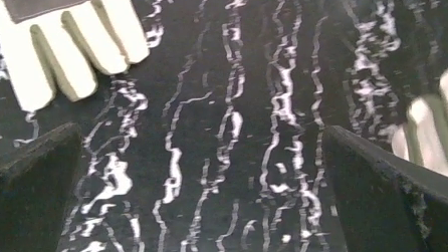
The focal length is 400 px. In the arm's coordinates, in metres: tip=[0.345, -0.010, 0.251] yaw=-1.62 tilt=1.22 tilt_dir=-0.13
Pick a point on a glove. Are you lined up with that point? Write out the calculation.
Glove: pixel (60, 8)
Where the gripper would land if lowered straight down: (147, 188)
Error right in the image ≈ -0.097 m
Error up in the image ≈ 0.170 m
Image right, in the arm's axes = (cos(yaw), sin(yaw)) = (cos(-1.62), sin(-1.62)) = (-0.049, -0.999)
Image up, in the arm's axes = (-sin(yaw), cos(yaw)) = (0.999, -0.049)
Move = error right · image right + error up · image up = -0.097 · (-0.049, -0.999) + 0.170 · (0.999, -0.049) = (0.175, 0.089) m
Target = tip + move = (0.345, -0.010) + (0.175, 0.089) = (0.520, 0.079) m
Distance to move = √(0.175² + 0.089²) = 0.196 m
Lined up (within 0.02 m)? 0.196 ≥ 0.02, so no
